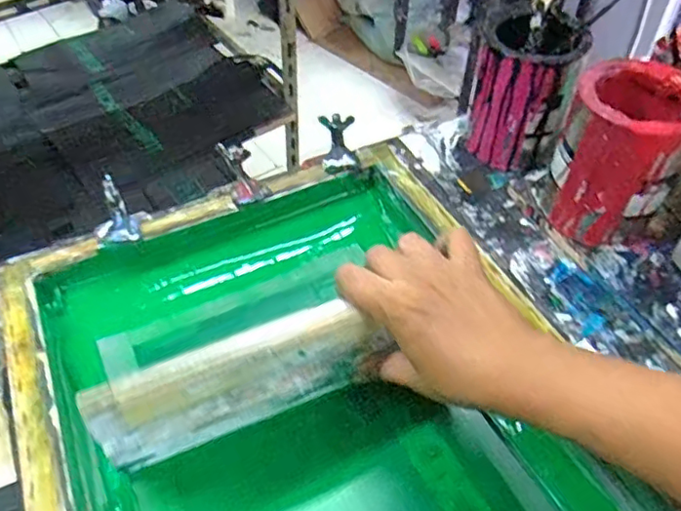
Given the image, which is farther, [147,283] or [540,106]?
[540,106]

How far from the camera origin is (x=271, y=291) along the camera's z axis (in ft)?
1.830

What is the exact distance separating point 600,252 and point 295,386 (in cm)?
34.2

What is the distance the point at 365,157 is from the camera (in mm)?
634

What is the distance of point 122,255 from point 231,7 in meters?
2.389

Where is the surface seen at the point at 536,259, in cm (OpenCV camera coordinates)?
(19.7, 0.4, 59.9)

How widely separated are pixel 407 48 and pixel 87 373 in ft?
5.485

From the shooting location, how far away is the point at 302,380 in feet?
1.415

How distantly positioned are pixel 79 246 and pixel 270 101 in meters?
0.940

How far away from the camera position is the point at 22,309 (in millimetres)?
504

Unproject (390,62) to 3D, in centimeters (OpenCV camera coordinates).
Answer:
(19.8, -76.1, 235.2)

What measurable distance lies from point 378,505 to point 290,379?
0.111 metres

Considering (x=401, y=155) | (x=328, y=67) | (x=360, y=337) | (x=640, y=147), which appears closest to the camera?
(x=360, y=337)

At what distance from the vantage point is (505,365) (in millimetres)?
357

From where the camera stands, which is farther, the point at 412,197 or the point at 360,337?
the point at 412,197

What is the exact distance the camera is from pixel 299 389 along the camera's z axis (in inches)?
17.06

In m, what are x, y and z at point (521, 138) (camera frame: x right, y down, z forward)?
(0.196, -0.126, 0.646)

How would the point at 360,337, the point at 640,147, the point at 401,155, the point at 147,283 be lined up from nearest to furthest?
the point at 360,337
the point at 640,147
the point at 147,283
the point at 401,155

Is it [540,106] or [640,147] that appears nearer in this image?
[640,147]

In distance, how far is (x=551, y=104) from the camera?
61.5 cm

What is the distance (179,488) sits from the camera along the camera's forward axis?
0.430 m

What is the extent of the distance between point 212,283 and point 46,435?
0.199m

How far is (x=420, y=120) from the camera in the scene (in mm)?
2095
